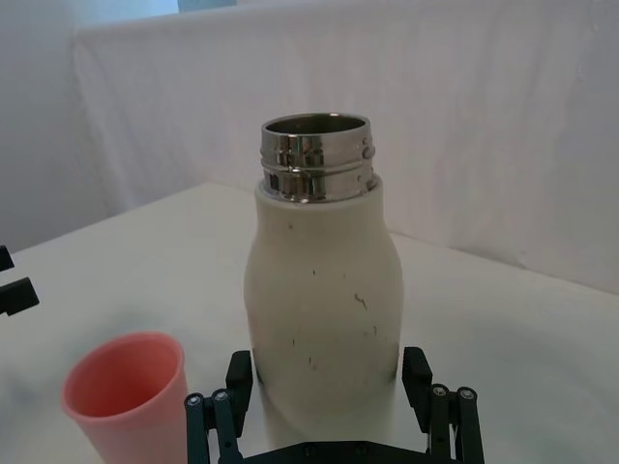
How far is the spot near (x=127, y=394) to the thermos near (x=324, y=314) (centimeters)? 20.3
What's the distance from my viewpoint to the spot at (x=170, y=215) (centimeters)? 65.5
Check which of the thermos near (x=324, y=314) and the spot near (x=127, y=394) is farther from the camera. spot near (x=127, y=394)
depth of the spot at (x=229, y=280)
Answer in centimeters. 46.2
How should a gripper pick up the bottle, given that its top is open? Grip its sides and keep it upright
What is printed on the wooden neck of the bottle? The bottle's neck is shiny metal, not wood, and no print is visible on it.
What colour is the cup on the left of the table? Pinkish red
